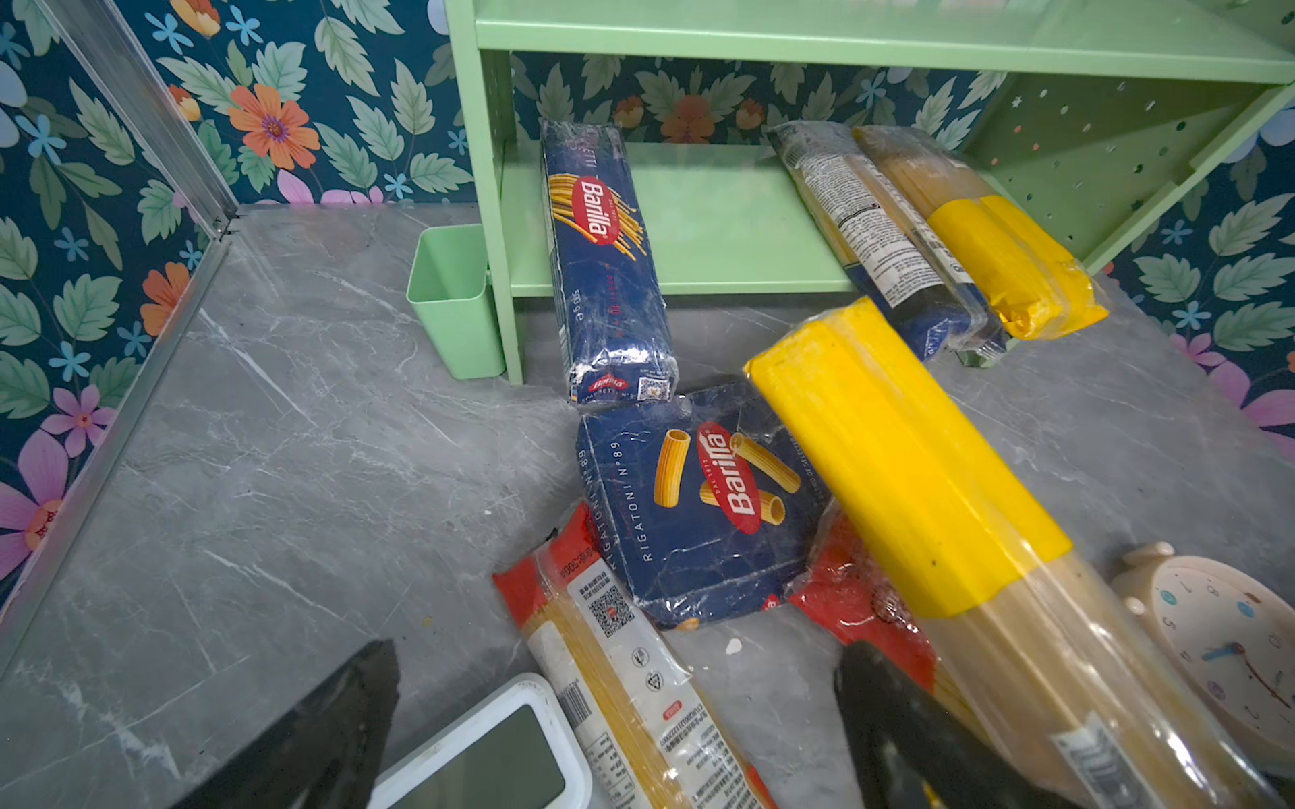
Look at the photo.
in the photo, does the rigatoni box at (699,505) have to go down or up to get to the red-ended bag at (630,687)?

down

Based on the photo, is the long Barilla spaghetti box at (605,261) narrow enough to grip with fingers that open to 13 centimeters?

Yes

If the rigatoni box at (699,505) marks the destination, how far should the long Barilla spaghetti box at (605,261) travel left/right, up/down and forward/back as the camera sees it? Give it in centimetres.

right by 6.6, down by 15.3, forward by 3.3

